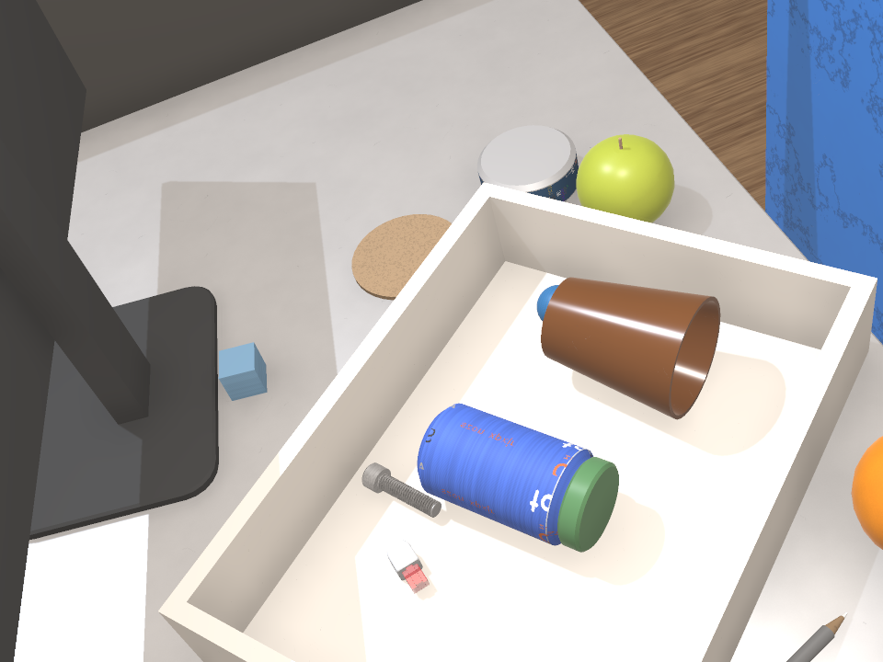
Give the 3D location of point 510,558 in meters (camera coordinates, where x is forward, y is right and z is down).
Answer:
(0.705, 0.045, 0.149)

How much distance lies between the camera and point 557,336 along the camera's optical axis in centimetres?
74.2

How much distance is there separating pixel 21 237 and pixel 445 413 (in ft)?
0.981

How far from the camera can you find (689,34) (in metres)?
2.213

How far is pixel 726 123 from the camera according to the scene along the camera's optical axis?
6.602ft

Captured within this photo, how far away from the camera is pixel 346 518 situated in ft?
2.472

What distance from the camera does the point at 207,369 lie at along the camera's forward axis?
867 millimetres

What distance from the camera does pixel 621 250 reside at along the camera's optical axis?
79.5 cm

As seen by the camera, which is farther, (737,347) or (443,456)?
(737,347)

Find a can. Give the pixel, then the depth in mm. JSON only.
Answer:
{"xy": [532, 162], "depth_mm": 907}

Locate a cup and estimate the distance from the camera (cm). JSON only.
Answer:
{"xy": [635, 339], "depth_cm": 70.5}

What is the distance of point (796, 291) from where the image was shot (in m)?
0.728

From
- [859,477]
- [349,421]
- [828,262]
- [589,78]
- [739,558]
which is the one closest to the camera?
[739,558]

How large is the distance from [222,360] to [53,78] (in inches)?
11.51

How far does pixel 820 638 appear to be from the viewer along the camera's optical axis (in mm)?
622

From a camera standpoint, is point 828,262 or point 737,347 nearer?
point 737,347

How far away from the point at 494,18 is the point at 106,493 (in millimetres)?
626

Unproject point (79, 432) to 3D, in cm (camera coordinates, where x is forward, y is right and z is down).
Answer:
(85.2, -28.6, 8.0)

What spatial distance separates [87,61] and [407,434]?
1.886 feet
